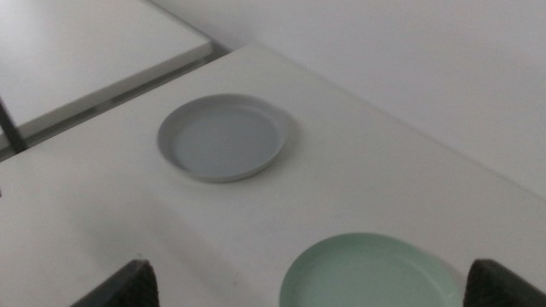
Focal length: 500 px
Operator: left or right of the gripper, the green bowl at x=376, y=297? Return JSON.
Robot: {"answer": "right"}
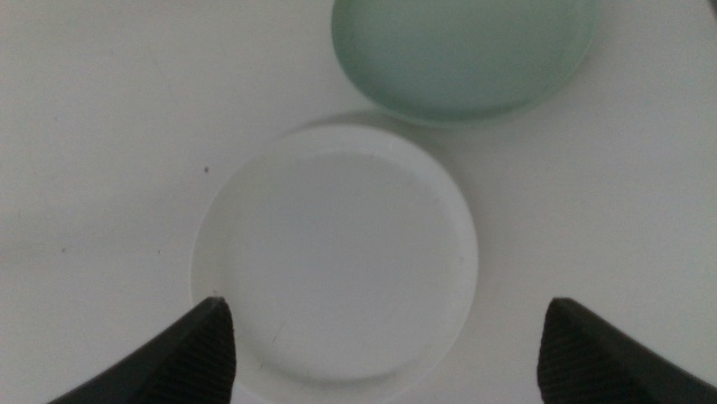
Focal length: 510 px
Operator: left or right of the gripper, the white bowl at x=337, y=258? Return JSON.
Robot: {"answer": "left"}
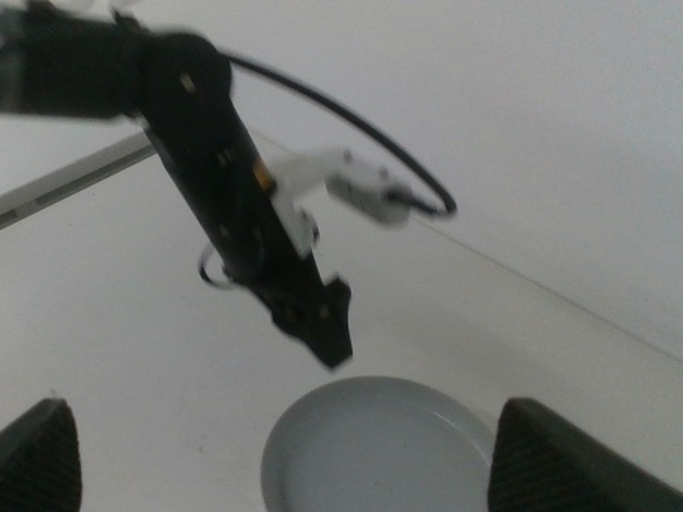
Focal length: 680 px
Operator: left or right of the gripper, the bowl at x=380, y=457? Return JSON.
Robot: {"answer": "right"}
